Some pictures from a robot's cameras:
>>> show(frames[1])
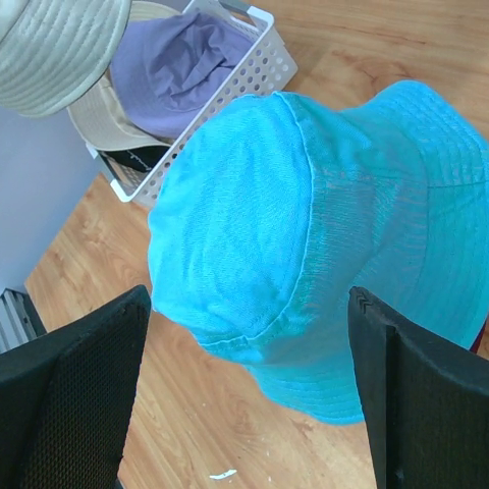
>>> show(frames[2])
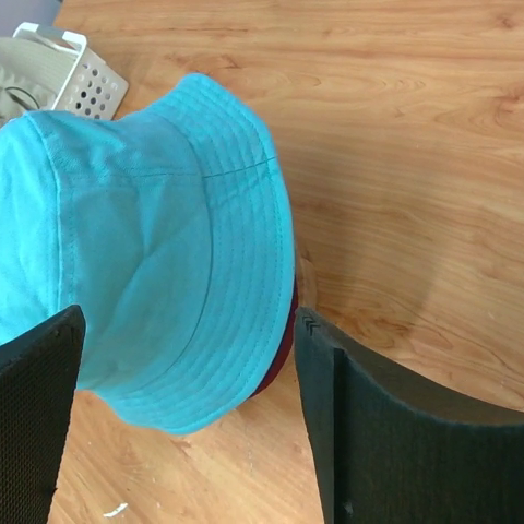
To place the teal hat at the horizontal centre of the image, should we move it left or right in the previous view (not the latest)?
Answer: Left
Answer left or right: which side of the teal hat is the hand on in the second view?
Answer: Right
